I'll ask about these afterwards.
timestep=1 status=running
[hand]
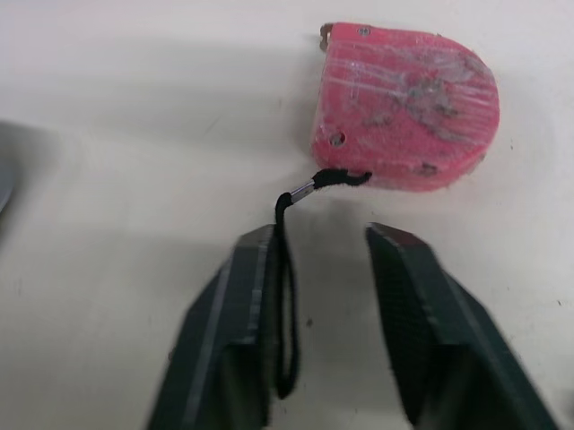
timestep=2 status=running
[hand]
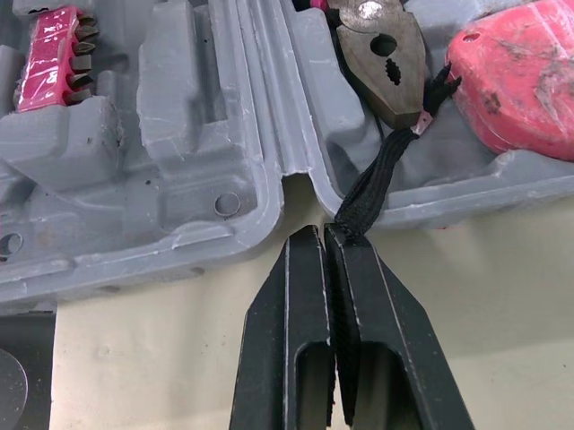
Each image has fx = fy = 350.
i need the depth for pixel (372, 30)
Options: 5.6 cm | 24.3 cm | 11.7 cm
11.7 cm

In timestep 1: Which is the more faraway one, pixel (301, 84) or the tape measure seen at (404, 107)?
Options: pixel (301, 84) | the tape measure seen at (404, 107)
pixel (301, 84)

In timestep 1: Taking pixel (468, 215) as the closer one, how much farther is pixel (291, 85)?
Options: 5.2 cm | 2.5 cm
2.5 cm

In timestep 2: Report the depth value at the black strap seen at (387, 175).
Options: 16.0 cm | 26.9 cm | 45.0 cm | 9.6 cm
9.6 cm

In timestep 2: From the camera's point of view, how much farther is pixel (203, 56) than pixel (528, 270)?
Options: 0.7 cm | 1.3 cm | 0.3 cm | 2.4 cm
2.4 cm

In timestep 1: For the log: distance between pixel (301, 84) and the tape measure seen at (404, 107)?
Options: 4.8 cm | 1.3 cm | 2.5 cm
4.8 cm

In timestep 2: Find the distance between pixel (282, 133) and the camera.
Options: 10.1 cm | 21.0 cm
10.1 cm

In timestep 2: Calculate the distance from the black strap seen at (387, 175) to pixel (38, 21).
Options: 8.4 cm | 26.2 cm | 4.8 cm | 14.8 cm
14.8 cm

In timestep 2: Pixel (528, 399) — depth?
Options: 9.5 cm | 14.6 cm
9.5 cm

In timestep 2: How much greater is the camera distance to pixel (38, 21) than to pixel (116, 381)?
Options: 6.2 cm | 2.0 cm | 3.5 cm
3.5 cm

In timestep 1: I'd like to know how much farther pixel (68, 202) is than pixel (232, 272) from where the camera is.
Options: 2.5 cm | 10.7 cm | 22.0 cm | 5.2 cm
5.2 cm

